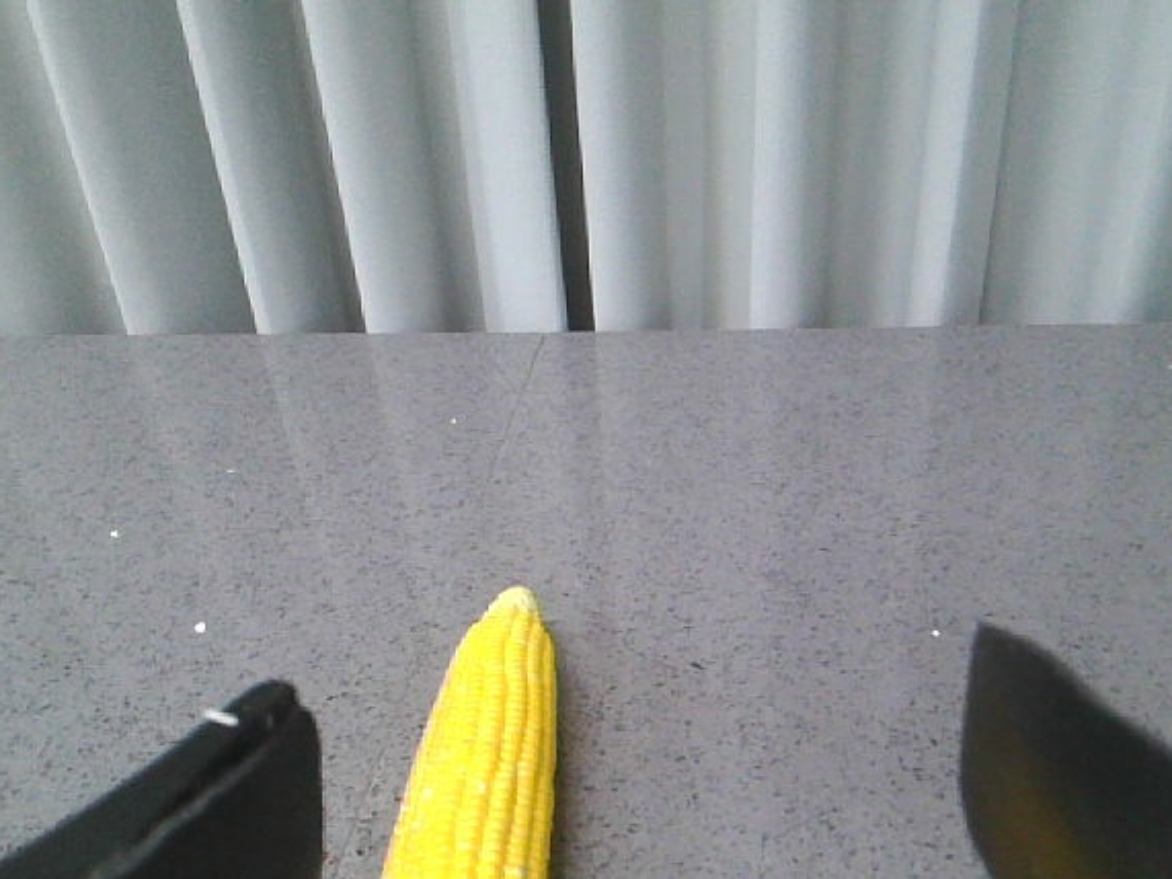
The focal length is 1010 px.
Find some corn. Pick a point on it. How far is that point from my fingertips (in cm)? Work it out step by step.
Where the fingertips would meet: at (654, 746), depth ≈ 11.7 cm
Corn: at (475, 797), depth ≈ 32.1 cm
Ahead = object depth - fingertip depth = 32.1 - 11.7 = 20.4 cm
Right of the fingertips ≈ -5.1 cm
Down from the fingertips ≈ 7.2 cm
Total distance = √(ahead² + right² + down²) = √(20.4² + (-5.1)² + 7.2²) = 22.2 cm
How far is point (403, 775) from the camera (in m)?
0.393
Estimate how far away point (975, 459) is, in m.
0.575
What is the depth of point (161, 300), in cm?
77.8
